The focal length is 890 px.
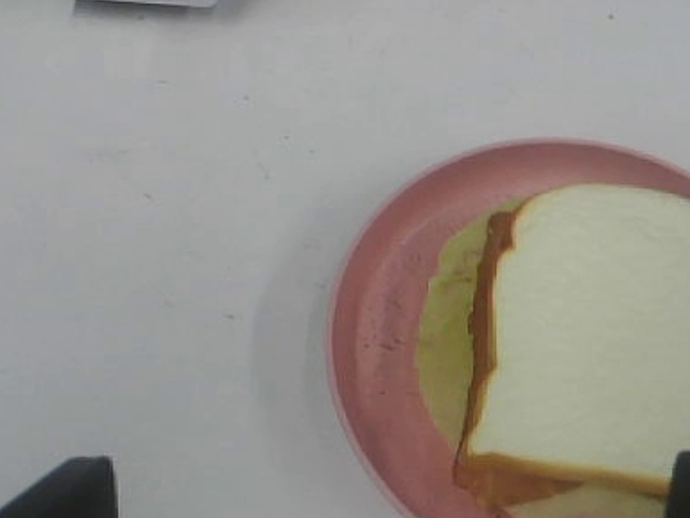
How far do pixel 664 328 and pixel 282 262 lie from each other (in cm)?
17.8

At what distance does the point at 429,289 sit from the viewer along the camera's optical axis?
400mm

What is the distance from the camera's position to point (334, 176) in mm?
456

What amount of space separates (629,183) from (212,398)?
8.53 inches

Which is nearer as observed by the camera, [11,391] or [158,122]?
[11,391]

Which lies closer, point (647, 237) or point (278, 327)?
point (647, 237)

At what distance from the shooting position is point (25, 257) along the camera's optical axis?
17.23 inches

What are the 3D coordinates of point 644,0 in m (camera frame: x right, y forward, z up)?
(0.172, 0.514, 0.148)

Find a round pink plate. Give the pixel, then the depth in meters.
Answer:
(373, 341), 0.399 meters

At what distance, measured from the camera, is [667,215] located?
375mm

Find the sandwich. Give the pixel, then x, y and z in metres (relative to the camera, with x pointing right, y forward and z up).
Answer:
(615,350), at (0.106, 0.344, -0.036)

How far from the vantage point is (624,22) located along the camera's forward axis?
0.506 metres

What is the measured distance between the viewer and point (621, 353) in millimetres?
343

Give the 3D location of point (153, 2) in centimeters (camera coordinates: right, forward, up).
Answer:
(-10.3, 49.7, 13.8)

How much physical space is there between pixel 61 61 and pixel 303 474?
27.0 centimetres

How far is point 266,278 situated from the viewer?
42.6cm

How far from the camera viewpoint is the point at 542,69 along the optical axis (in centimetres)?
48.9

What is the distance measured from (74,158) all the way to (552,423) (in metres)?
0.278

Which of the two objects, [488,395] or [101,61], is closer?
[488,395]
